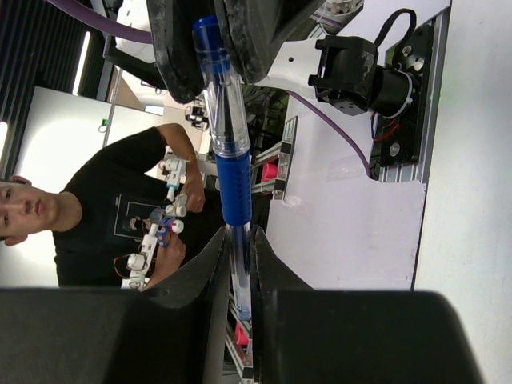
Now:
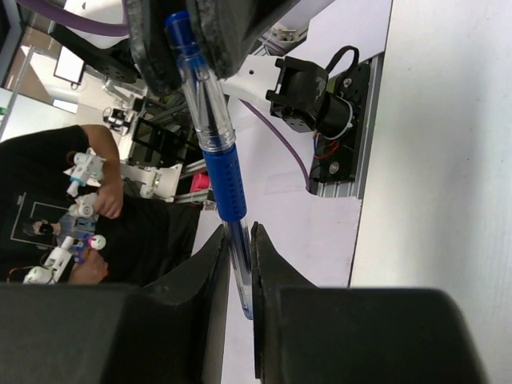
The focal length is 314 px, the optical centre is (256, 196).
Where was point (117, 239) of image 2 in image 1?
[199, 230]
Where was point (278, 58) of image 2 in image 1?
[317, 40]
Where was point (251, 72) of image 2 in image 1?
[291, 59]
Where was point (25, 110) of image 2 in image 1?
[122, 118]
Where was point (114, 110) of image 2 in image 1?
[194, 108]
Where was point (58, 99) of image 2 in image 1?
[148, 105]
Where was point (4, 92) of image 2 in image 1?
[106, 105]
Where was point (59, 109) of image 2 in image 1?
[149, 113]
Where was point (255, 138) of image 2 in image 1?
[317, 123]
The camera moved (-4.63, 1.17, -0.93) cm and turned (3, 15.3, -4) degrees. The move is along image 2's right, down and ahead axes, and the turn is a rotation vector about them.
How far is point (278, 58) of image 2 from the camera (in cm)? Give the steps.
Match in image 1: (317, 40)
Lens distortion: small
Without the rotation = (317, 40) rotated by (-3, -15.3, 4) degrees = (242, 64)
Parallax in x = 242 - 278 = -36 px
Pixels from centre = 242 - 256 = -14 px
Depth = (focal length × move right - pixels from centre × move ahead) / parallax = (314 × (-4.63) - (-14) × (-0.93)) / (-36) = (-1453.82 - 13.02) / (-36) = -1466.84 / (-36) = 40.7 cm
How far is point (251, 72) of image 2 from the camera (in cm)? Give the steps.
Match in image 1: (291, 59)
Lens distortion: small
Without the rotation = (291, 59) rotated by (-3, -15.3, 4) degrees = (216, 78)
Parallax in x = 216 - 251 = -35 px
Pixels from centre = 216 - 256 = -40 px
Depth = (focal length × move right - pixels from centre × move ahead) / parallax = (314 × (-4.63) - (-40) × (-0.93)) / (-35) = (-1453.82 - 37.2) / (-35) = -1491.02 / (-35) = 42.6 cm
